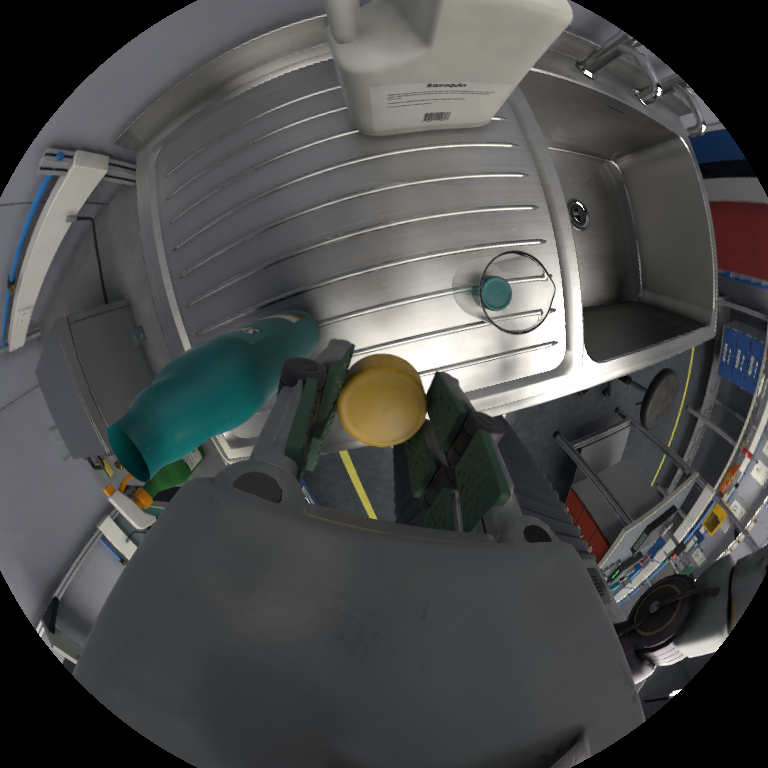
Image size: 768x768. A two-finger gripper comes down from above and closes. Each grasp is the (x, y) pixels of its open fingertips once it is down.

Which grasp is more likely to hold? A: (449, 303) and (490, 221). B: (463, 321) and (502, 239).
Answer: B

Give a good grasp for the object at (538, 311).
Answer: [[478, 326], [483, 249]]

